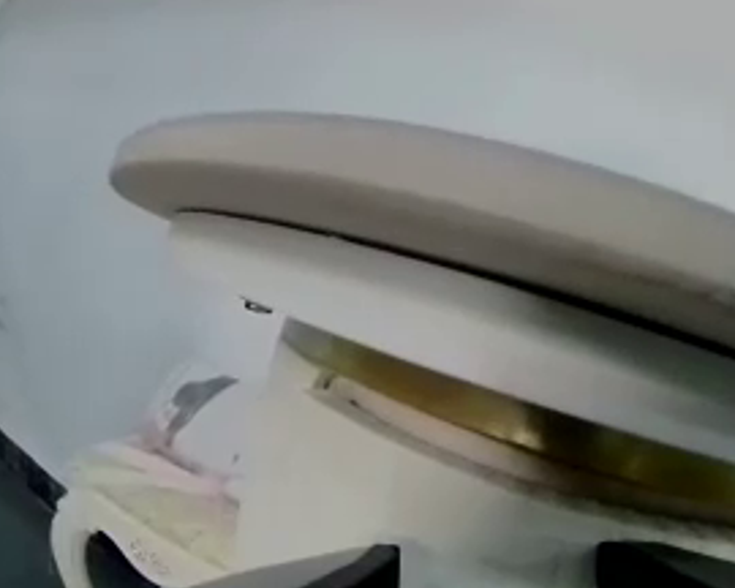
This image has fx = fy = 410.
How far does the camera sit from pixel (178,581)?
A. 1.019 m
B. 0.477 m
B

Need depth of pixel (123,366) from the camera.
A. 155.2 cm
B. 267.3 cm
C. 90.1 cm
C

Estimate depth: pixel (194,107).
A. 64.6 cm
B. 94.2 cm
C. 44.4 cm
B

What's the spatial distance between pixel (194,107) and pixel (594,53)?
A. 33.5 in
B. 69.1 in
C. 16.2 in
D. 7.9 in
A

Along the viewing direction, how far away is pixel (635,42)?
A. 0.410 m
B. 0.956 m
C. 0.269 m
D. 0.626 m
D

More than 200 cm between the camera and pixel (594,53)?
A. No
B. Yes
A

